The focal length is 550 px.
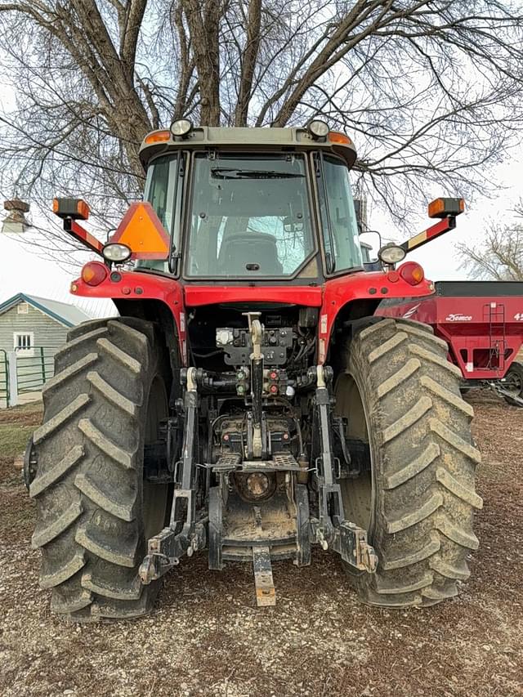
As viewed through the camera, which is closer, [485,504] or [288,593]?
[288,593]

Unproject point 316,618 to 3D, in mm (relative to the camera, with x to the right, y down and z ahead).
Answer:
(269, 1316, 2682)

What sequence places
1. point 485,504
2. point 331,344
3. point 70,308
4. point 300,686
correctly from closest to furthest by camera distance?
point 300,686
point 331,344
point 485,504
point 70,308

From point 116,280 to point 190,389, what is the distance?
0.64 m

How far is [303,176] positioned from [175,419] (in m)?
1.66

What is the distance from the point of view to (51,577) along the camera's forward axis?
7.75 ft

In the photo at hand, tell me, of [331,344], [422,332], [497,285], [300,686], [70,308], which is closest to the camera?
[300,686]

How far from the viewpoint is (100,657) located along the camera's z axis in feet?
7.81

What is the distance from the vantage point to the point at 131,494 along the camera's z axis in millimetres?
2408

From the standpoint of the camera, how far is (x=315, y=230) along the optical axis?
10.9 feet

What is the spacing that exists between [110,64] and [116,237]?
25.5 ft

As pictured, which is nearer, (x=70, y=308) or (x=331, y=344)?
(x=331, y=344)

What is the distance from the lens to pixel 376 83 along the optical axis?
10641 mm

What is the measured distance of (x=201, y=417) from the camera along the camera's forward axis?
3330 mm

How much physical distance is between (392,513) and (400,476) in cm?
17

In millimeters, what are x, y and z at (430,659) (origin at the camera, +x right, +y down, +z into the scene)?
(721, 1330, 2348)

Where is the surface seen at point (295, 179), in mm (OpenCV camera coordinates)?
(208, -1039, 3375)

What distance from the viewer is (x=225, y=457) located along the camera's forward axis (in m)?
2.89

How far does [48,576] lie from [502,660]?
1981mm

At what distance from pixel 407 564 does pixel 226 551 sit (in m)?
0.85

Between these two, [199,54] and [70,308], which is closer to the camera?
[199,54]

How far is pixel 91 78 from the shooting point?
30.7 feet

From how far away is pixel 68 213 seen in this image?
277cm
